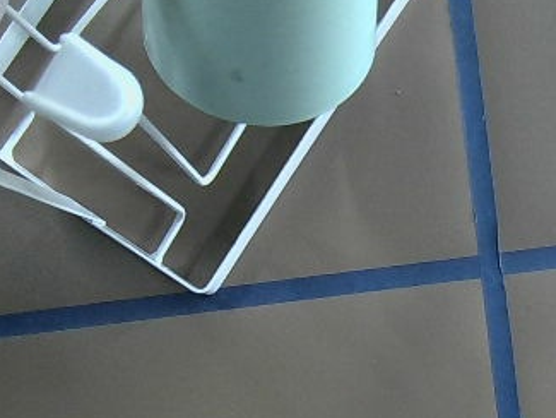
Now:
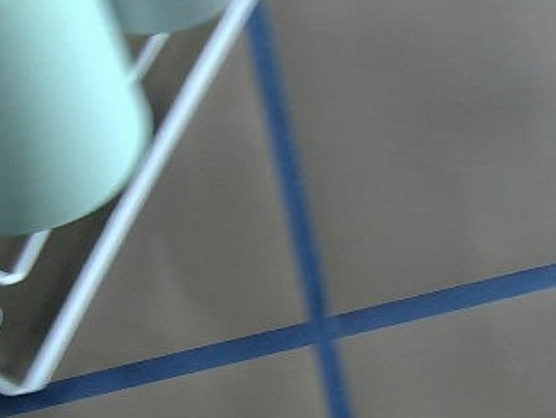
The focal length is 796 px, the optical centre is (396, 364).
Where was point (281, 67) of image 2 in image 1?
[480, 5]
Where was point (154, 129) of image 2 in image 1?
hidden
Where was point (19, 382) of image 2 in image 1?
[199, 282]
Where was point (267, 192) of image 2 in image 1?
[454, 125]
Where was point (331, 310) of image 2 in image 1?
[502, 247]
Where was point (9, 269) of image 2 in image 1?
[204, 170]
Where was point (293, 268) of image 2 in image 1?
[471, 201]
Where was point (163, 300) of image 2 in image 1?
[342, 219]
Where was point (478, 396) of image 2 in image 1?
out of view
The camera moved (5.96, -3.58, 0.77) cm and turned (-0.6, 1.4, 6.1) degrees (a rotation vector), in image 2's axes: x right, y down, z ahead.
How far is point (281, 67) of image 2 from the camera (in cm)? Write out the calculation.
In image 1: (480, 5)
Lens distortion: small
Corrected for the turn = (480, 5) rotated by (0.6, -1.4, -6.1) degrees = (422, -10)
Shift in x = 422 - 281 = 141 px
Pixels from centre = 422 - 396 = 26 px
Depth = (focal length * move right - pixels from centre * move ahead) / shift = (796 * 5.96 - 26 * 0.77) / 141 = (4744.16 - 20.02) / 141 = 4724.14 / 141 = 33.5 cm
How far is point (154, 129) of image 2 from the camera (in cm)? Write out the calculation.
In image 1: hidden, so can't triangulate
Estimated depth ≈ 33.4 cm
